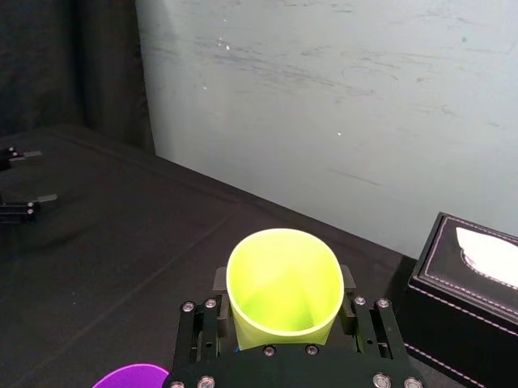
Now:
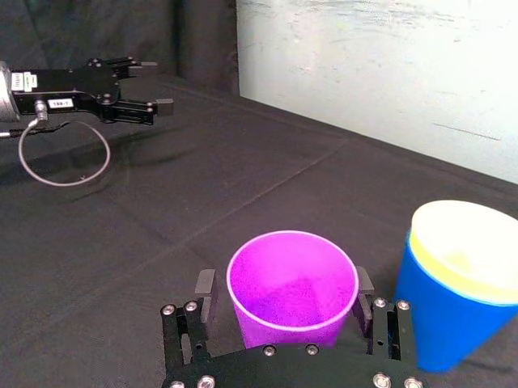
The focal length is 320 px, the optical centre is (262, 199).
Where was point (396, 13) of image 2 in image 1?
[288, 73]
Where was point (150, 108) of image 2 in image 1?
[30, 209]
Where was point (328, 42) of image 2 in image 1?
[233, 92]
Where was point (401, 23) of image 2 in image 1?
[292, 83]
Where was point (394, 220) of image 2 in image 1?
hidden
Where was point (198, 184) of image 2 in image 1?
[90, 271]
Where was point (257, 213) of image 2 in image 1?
[145, 302]
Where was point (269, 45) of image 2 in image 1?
[180, 90]
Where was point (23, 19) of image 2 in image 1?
out of view
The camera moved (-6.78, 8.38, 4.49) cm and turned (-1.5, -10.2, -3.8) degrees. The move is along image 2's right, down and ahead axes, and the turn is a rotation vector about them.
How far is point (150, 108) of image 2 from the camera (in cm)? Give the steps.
Match in image 1: (30, 209)
Lens distortion: small
With the camera's turn undone = (30, 209) rotated by (1.5, 10.2, 3.8) degrees = (108, 188)
Parallax in y = 188 - 108 = 80 px
Pixels from centre = 188 - 199 = -11 px
Depth = (focal length * move down - pixels from centre * move ahead) / parallax = (320 * 8.38 - (-11) * 4.49) / 80 = (2681.6 - (-49.39)) / 80 = 2730.99 / 80 = 34.1 cm
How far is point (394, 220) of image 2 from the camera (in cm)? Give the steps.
Match in image 1: hidden, so can't triangulate
Depth by eye ~ 32.2 cm
